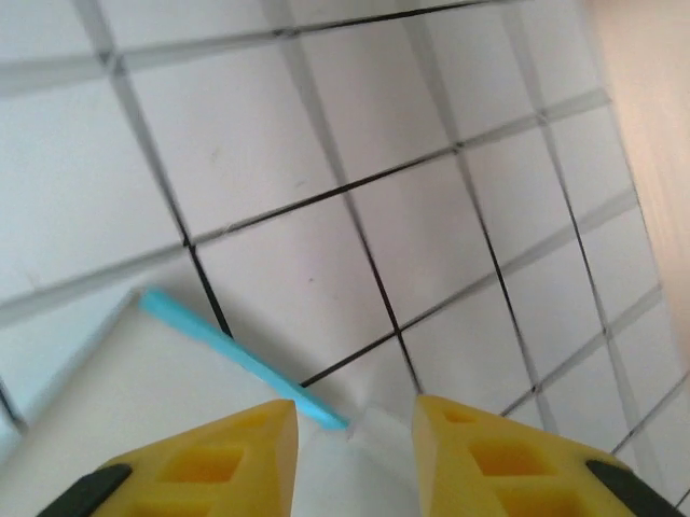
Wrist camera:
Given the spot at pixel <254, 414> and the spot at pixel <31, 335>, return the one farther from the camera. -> spot at pixel <31, 335>
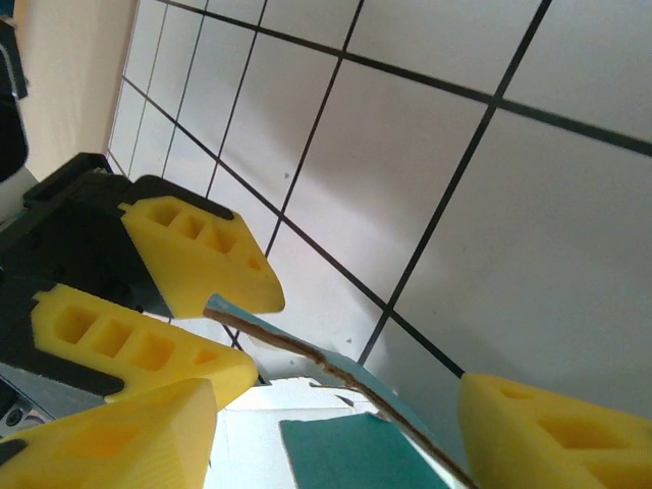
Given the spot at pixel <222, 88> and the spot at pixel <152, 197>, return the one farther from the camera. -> spot at pixel <222, 88>
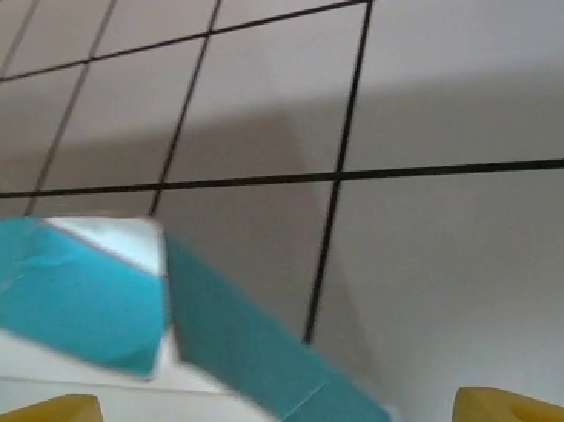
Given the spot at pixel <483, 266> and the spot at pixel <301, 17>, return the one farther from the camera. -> spot at pixel <301, 17>
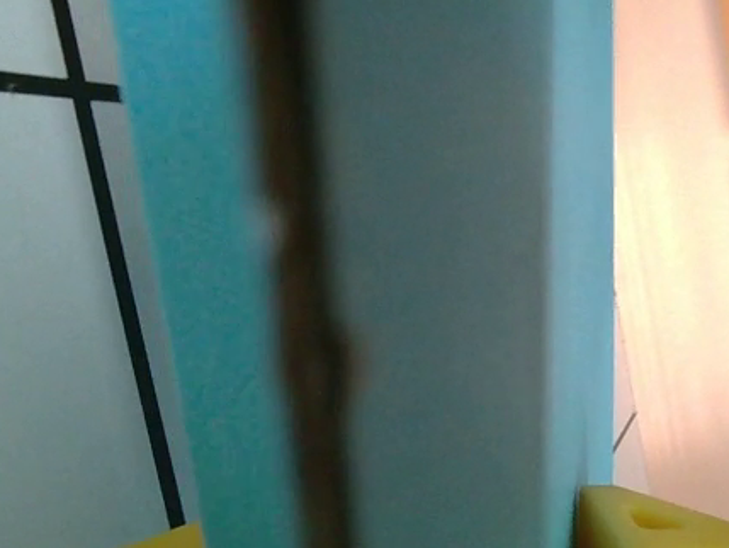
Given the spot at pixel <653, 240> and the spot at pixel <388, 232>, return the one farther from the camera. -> spot at pixel <653, 240>
